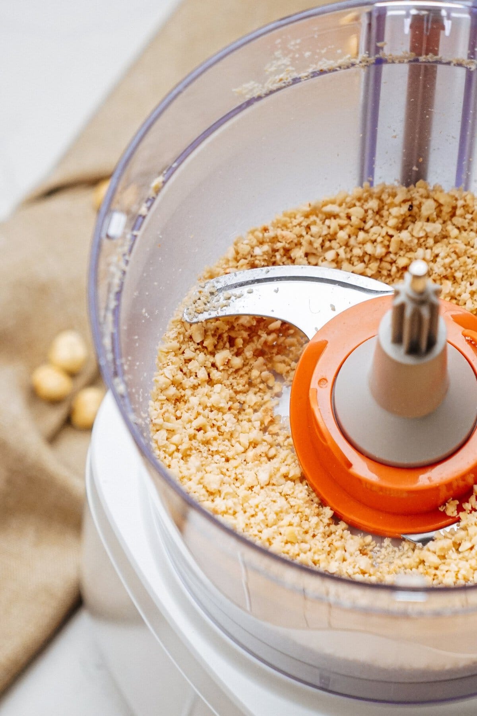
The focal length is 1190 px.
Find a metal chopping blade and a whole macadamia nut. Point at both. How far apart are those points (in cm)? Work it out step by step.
Metal chopping blade: pixel (288, 304), depth ≈ 33.0 cm
Whole macadamia nut: pixel (68, 351), depth ≈ 45.6 cm
Offset in the image plane ≈ 8.0 cm
Depth offset = 45.6 - 33.0 = 12.6 cm
Straight-line distance = sqrt(offset in the image plane^2 + depth offset^2) = sqrt(8.0^2 + 12.6^2) = 14.9 cm
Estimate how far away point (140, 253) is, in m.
0.328
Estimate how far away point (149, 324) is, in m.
0.329
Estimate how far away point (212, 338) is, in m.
0.332
